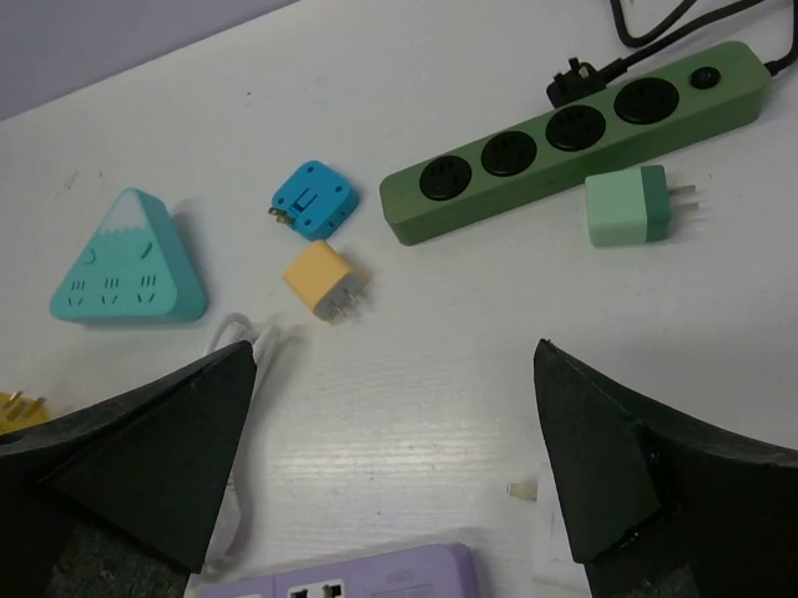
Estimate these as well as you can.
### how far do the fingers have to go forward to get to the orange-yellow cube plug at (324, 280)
Approx. 14.3 centimeters.

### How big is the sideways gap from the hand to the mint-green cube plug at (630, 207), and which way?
13.2 centimeters to the right.

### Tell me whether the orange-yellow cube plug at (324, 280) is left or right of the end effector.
Left.

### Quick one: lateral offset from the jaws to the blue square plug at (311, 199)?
7.5 centimeters to the left.

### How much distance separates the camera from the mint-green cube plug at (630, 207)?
Approx. 28.3 centimeters.

